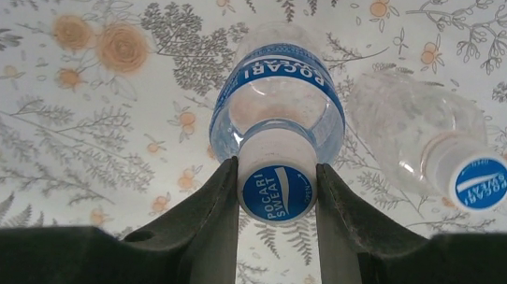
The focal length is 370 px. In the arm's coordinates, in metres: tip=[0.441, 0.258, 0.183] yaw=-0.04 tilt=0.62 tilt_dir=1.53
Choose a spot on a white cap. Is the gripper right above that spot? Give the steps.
White cap: at (277, 159)
Going straight down, the gripper lands at: (280, 168)
Error right in the image ≈ 0.000 m
Error up in the image ≈ 0.011 m
Image right, in the arm's axes = (cos(yaw), sin(yaw)) = (cos(-0.04), sin(-0.04)) = (0.999, -0.040)
Image up, in the arm's axes = (-sin(yaw), cos(yaw)) = (0.040, 0.999)
Move = error right * image right + error up * image up = 0.000 * (0.999, -0.040) + 0.011 * (0.040, 0.999) = (0.000, 0.011) m
New position = tip + move = (0.441, 0.258) + (0.000, 0.011) = (0.441, 0.269) m
Distance to move = sqrt(0.000^2 + 0.011^2) = 0.011 m
Lined up (within 0.02 m)? 0.011 < 0.02, so yes
